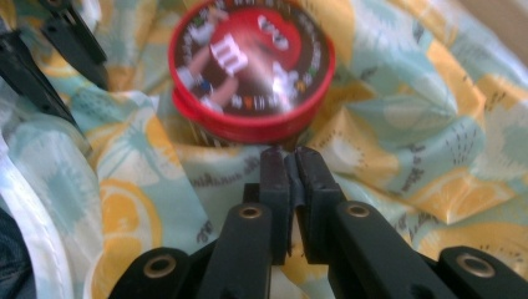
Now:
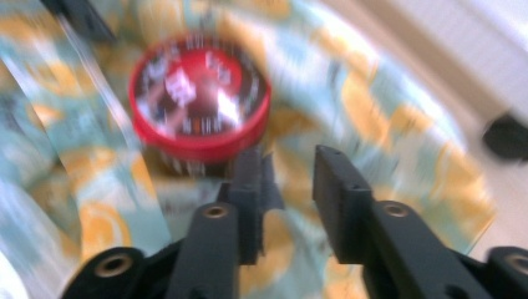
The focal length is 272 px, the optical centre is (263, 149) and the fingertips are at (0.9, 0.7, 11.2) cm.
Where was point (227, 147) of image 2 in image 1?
[280, 128]
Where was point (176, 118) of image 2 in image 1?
[224, 90]
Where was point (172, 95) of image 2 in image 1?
[219, 62]
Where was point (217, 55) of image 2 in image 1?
[271, 15]
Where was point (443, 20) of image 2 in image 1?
out of view
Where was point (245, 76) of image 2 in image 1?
[305, 43]
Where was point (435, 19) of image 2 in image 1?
out of view
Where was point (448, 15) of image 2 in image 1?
out of view
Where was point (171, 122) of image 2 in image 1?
[218, 94]
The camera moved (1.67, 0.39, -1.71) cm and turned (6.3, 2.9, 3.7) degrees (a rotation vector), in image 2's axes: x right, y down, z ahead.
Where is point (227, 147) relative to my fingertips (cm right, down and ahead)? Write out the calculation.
In image 1: (280, 128)
Lens distortion: small
With the camera's turn undone = (280, 128) rotated by (-6.3, -2.9, -3.7) degrees = (266, 157)
Disparity in x = 266 - 227 = 39 px
Pixels from centre = 266 - 263 = 3 px
Depth = (focal length * move right - pixels from centre * move ahead) / disparity = (272 * 1.67 - 3 * (-1.71)) / 39 = (454.24 - (-5.13)) / 39 = 459.37 / 39 = 11.8 cm
Right of the camera = (x - centre x) * depth / focal length = (227 - 263) * 11.8 / 272 = -1.6 cm
Down from the camera = (y - centre y) * depth / focal length = (147 - 149) * 11.8 / 272 = -0.1 cm
Offset = (right, down, depth) - fingertips = (-1.6, -0.1, 11.8) - (0.9, 0.7, 11.2) = (-2.5, -0.8, 0.6) cm
Between the fingers? maybe
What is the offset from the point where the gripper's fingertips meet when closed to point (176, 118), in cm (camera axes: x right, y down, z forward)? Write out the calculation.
In image 1: (224, 90)
Lens distortion: small
With the camera's turn undone = (224, 90) rotated by (-6.3, -2.9, -3.7) degrees = (208, 123)
Disparity in x = 208 - 176 = 32 px
Pixels from centre = 208 - 263 = -55 px
Depth = (focal length * move right - pixels from centre * move ahead) / disparity = (272 * 1.67 - (-55) * (-1.71)) / 32 = (454.24 - 94.05) / 32 = 360.19 / 32 = 11.3 cm
Right of the camera = (x - centre x) * depth / focal length = (176 - 263) * 11.3 / 272 = -3.6 cm
Down from the camera = (y - centre y) * depth / focal length = (118 - 149) * 11.3 / 272 = -1.3 cm
Offset = (right, down, depth) - fingertips = (-3.6, -1.3, 11.3) - (0.9, 0.7, 11.2) = (-4.5, -2.0, 0.1) cm
Between the fingers? no
